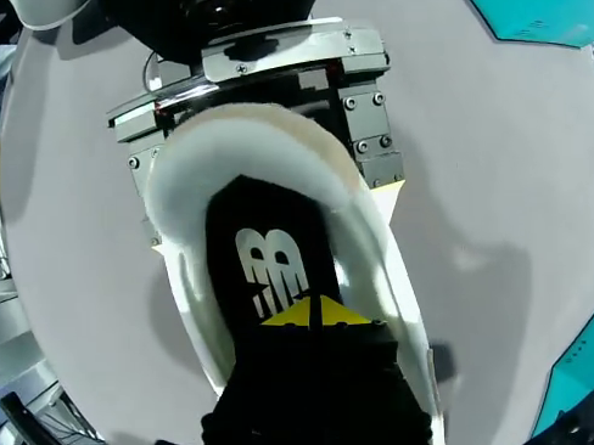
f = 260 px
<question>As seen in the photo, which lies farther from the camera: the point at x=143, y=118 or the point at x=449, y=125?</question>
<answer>point at x=449, y=125</answer>
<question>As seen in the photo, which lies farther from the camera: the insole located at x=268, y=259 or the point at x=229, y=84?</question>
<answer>insole located at x=268, y=259</answer>
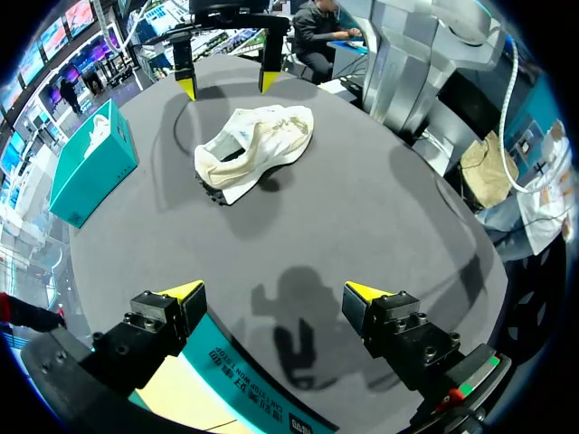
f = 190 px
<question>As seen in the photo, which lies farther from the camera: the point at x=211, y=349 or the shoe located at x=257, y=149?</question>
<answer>shoe located at x=257, y=149</answer>
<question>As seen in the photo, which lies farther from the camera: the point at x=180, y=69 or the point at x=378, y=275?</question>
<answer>point at x=378, y=275</answer>
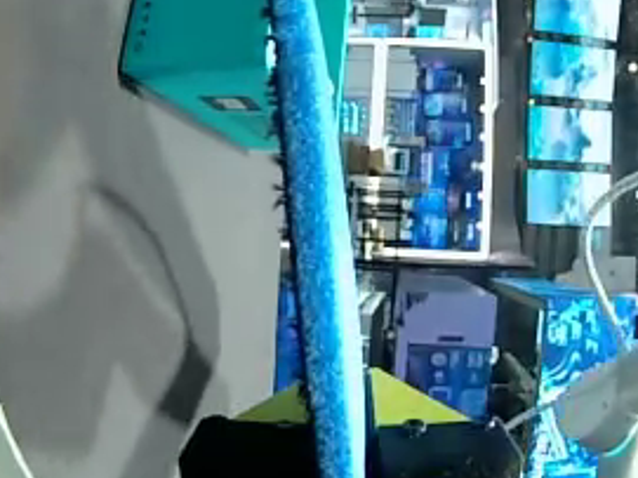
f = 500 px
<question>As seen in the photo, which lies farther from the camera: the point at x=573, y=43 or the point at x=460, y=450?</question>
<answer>point at x=573, y=43</answer>
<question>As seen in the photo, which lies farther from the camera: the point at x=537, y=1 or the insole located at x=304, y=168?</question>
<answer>point at x=537, y=1</answer>
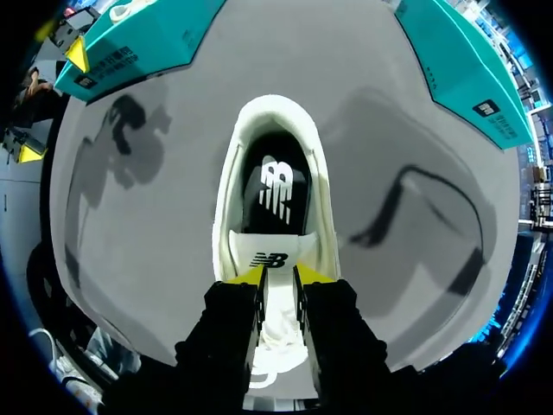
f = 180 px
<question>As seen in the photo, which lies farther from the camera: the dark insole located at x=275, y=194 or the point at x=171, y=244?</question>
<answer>point at x=171, y=244</answer>
